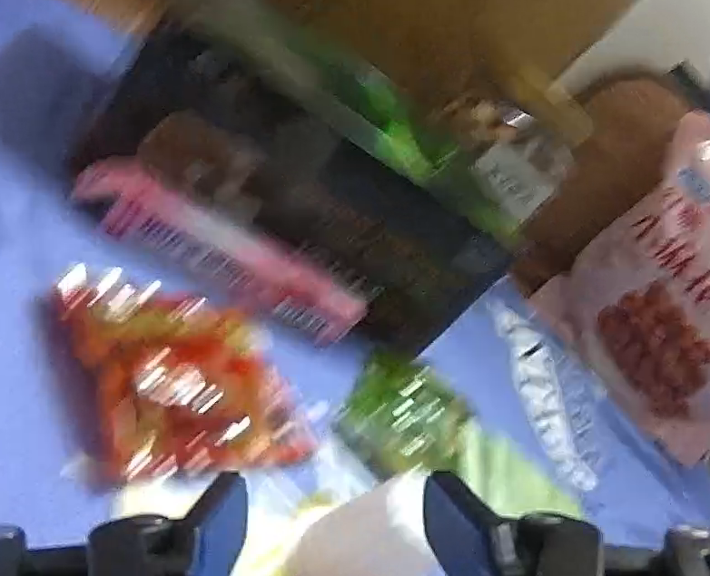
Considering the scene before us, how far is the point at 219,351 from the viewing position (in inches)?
9.29

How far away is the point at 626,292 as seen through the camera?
1.749 feet

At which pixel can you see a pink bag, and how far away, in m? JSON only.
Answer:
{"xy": [692, 288], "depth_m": 0.501}

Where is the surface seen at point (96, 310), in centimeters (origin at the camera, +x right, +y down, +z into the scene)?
(-8.1, 0.6, 20.3)

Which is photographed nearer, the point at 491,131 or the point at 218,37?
the point at 218,37

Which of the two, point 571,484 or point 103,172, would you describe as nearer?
point 103,172

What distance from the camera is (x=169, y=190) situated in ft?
0.847

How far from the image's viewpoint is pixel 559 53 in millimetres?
483

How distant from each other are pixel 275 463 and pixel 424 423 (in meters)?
0.091

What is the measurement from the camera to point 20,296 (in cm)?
19.2

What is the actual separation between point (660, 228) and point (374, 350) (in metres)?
0.315

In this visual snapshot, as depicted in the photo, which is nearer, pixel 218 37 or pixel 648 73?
pixel 218 37

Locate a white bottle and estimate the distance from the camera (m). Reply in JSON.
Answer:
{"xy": [361, 555], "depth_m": 0.187}

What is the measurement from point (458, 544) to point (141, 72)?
20.2cm

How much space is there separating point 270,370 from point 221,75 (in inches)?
4.46

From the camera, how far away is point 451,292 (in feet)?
1.076

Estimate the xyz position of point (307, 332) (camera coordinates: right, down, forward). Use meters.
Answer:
(-0.021, 0.019, 0.293)

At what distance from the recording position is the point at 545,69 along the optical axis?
1.610 ft

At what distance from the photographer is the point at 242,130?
0.256m
